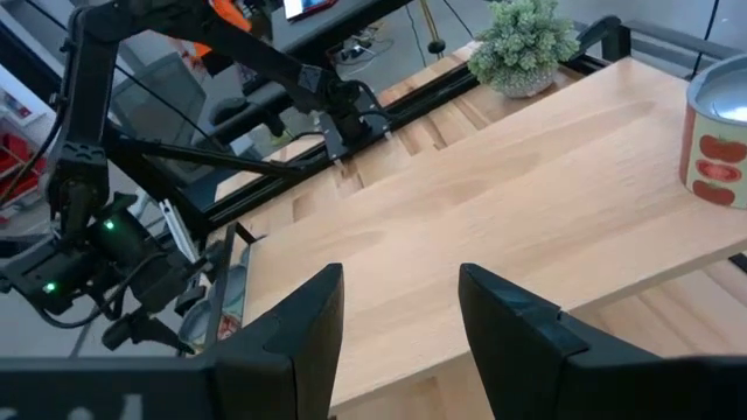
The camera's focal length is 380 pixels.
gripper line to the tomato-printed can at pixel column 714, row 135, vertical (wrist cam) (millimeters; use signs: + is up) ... 25
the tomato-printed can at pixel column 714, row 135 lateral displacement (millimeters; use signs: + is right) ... 162
